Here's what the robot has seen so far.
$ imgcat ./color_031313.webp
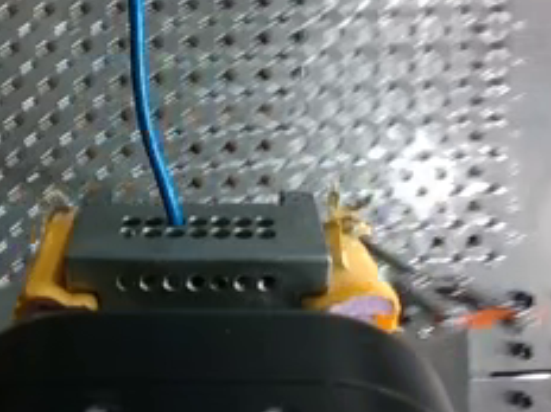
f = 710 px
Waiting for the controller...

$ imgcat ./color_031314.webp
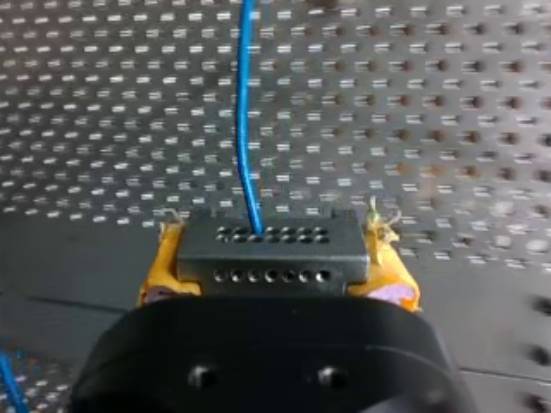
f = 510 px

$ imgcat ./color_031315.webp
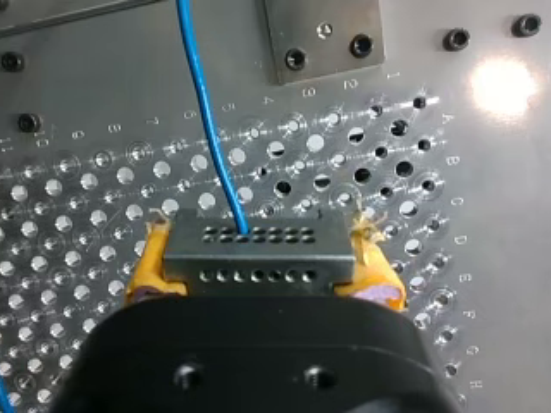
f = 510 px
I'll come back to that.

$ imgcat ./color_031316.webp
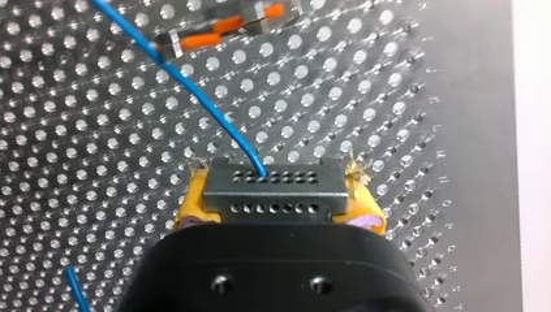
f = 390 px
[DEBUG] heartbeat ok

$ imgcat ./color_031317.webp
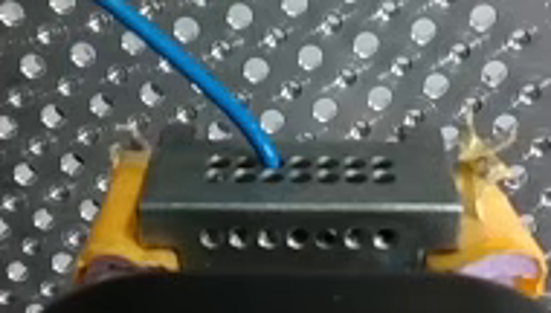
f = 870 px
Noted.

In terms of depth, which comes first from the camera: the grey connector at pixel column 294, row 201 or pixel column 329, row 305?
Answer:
Pixel column 329, row 305
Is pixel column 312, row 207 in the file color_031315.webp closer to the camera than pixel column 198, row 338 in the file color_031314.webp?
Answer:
No
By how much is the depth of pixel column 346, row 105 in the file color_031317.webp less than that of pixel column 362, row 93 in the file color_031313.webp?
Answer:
10.6 centimetres
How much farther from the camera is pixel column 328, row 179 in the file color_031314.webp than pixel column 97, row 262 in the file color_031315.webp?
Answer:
5.3 centimetres
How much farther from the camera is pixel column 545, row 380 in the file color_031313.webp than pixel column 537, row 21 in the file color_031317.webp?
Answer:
16.3 centimetres
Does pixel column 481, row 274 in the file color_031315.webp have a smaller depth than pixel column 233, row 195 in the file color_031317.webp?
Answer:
No
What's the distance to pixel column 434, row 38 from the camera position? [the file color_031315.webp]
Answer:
24.1 centimetres
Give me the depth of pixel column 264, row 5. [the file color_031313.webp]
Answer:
40.2 centimetres
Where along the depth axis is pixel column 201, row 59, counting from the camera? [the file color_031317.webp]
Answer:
30.7 centimetres
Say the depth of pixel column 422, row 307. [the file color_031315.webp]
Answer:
27.0 centimetres
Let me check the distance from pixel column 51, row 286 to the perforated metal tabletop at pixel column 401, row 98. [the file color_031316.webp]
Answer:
37.5 centimetres
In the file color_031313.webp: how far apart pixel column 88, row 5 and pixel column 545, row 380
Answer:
34.5 centimetres
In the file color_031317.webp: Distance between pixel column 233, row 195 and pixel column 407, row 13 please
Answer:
18.4 centimetres
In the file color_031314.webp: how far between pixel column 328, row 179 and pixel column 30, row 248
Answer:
24.7 centimetres
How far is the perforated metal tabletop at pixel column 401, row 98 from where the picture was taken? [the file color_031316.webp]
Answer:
26.7 centimetres
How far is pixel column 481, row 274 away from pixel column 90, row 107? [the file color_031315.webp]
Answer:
21.5 centimetres
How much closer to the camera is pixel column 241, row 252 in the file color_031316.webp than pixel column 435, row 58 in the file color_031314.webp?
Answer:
22.5 centimetres
